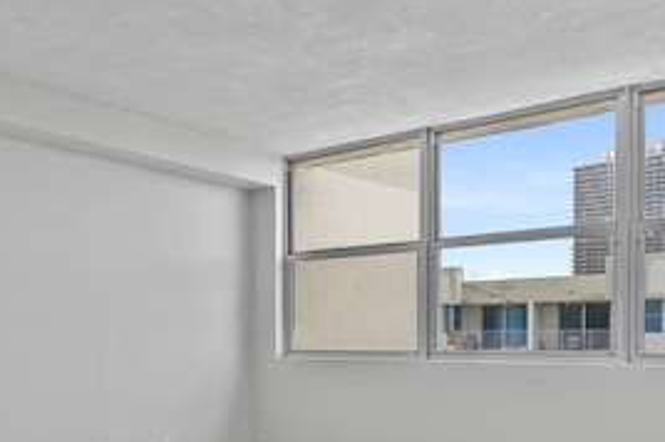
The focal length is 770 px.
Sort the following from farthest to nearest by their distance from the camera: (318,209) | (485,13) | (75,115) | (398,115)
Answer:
(318,209)
(398,115)
(75,115)
(485,13)

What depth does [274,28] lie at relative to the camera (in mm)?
3717

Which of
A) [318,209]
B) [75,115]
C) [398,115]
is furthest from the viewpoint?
[318,209]

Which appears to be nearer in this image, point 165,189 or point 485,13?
point 485,13

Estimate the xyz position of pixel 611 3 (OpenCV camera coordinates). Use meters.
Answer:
(1.13, -0.89, 3.75)

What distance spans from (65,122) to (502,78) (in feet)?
8.14

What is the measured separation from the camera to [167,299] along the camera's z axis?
215 inches

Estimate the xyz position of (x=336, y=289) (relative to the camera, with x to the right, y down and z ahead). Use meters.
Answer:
(0.00, 0.55, 6.17)

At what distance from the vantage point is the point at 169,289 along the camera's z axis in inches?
216

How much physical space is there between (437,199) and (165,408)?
2.43m

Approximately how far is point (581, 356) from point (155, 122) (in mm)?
3069

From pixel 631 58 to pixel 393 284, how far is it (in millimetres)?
2147

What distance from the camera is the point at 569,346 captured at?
5.16 metres

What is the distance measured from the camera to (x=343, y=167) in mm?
6302

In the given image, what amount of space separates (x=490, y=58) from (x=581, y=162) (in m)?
1.25

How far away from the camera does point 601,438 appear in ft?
15.9

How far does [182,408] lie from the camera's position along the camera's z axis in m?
5.49

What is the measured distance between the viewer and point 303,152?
629cm

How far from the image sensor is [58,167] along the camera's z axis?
4702 millimetres

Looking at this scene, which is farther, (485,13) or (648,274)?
(648,274)

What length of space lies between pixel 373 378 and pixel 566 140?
1992 mm

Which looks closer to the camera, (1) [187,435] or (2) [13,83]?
(2) [13,83]

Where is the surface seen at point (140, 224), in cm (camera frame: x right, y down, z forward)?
(-135, 2, 529)
